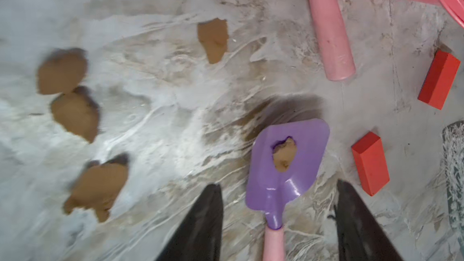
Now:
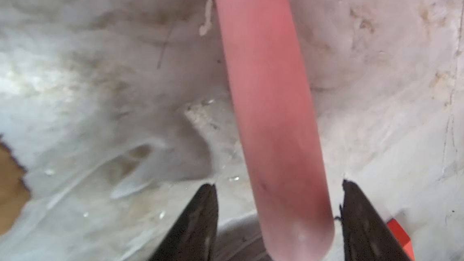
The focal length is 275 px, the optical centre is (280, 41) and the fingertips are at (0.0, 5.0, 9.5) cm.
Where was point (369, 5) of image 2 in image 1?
out of view
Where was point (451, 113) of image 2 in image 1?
[393, 61]
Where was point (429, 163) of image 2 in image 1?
[386, 95]
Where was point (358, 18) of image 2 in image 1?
out of view
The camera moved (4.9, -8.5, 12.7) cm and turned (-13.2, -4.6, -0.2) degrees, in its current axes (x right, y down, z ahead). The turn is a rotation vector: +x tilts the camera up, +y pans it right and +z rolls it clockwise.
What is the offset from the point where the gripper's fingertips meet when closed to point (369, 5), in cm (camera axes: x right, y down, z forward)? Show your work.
In image 1: out of view, so can't triangulate
Estimated depth ≈ 10.4 cm
Right of the camera = (x − centre x) × depth / focal length = (369 − 280) × 10.4 / 275 = 3.4 cm
Down from the camera = (y − centre y) × depth / focal length = (5 − 41) × 10.4 / 275 = -1.4 cm
Offset = (right, down, depth) − fingertips = (3.4, -1.4, 10.4) − (0.0, 5.0, 9.5) = (3.4, -6.4, 0.9) cm
Between the fingers? no
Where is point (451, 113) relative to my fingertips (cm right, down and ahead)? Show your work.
In image 1: (393, 61)
Lens distortion: small
Without the rotation = (393, 61) rotated by (13.2, 4.6, 0.2) degrees = (421, -3)
Shift in y = -3 − 113 = -116 px
Pixels from centre = -3 − 41 = -44 px
Depth = (focal length × move down − pixels from centre × move ahead) / shift = (275 × (-8.5) − (-44) × 12.7) / (-116) = (-2337.5 − (-558.8)) / (-116) = -1778.7 / (-116) = 15.3 cm
Right of the camera ≈ 9.5 cm
Down from the camera ≈ 3.7 cm
Offset = (right, down, depth) − fingertips = (9.5, 3.7, 15.3) − (0.0, 5.0, 9.5) = (9.5, -1.3, 5.8) cm
Between the fingers? no
